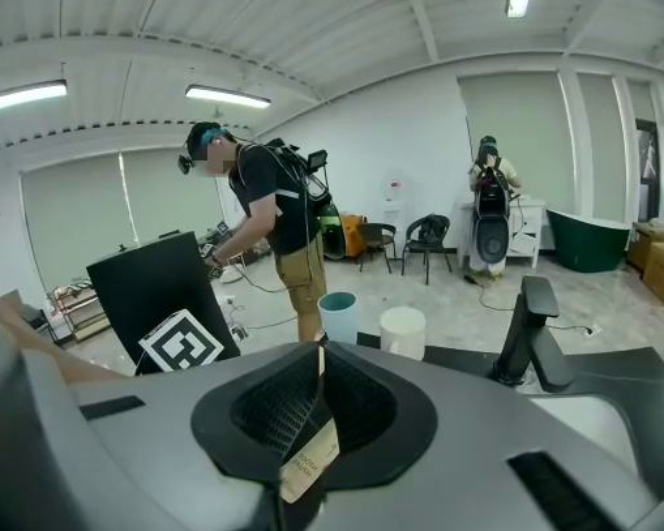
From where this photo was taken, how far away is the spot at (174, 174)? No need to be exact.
Close to 276 cm.
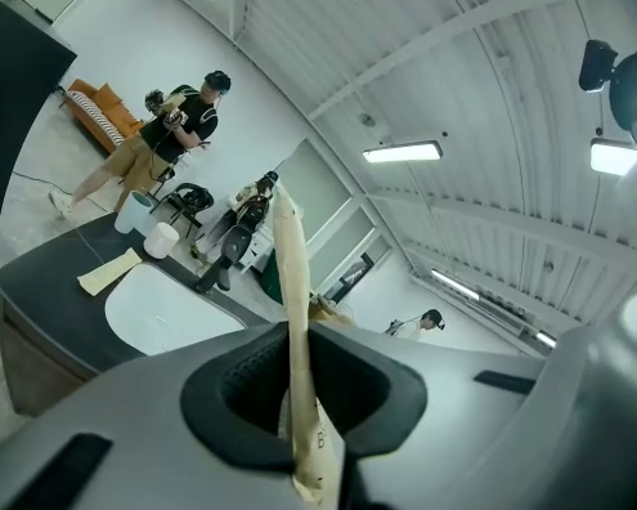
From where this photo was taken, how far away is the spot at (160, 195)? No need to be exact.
Close to 223 cm.
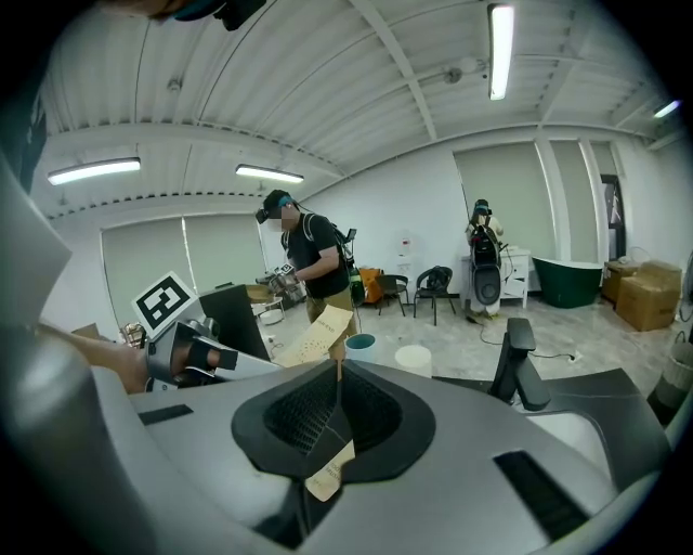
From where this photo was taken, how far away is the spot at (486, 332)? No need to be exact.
Close to 145 cm.
